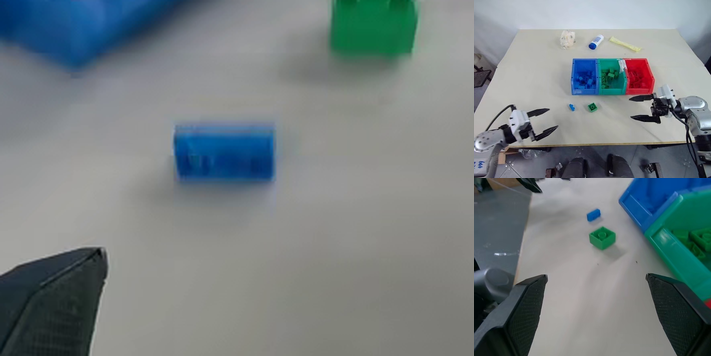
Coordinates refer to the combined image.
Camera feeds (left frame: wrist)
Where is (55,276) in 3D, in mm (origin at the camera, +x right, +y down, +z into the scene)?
(-23, 13, 82)

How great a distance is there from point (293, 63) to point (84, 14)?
81 millimetres

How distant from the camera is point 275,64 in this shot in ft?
0.85

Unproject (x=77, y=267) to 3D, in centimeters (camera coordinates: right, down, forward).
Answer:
(-2.2, 1.3, 9.0)

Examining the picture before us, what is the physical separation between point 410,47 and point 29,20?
14.8 cm

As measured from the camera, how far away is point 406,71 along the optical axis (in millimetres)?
250

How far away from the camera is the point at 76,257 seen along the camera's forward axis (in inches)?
3.67

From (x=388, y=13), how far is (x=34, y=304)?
0.20 metres

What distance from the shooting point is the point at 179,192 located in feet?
0.68

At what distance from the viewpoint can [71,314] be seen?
3.37 inches

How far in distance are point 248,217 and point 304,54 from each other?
3.68 inches

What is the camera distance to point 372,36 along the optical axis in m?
0.25

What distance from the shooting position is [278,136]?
0.23m

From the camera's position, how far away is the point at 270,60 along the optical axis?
0.857 ft

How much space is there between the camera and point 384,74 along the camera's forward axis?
249mm

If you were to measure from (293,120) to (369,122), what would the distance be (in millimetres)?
27

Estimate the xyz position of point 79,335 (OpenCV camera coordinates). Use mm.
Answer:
(-22, 22, 88)
